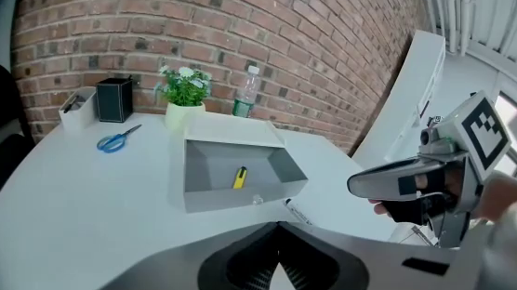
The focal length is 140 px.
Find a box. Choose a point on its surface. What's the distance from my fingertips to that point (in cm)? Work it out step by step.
Where the fingertips would meet: at (283, 214), depth: about 11.0 cm
Box: at (220, 143), depth: about 30.1 cm
Forward = object depth - fingertip depth = 30.1 - 11.0 = 19.1 cm
Right of the fingertips: about -12.5 cm
Down from the fingertips: about -6.8 cm
Straight-line distance = sqrt(forward^2 + right^2 + down^2) = sqrt(19.1^2 + (-12.5)^2 + (-6.8)^2) = 23.8 cm
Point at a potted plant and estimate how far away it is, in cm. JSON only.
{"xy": [185, 87], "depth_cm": 32.8}
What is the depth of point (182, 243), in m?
0.157
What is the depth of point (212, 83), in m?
0.457
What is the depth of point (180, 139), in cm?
34.6
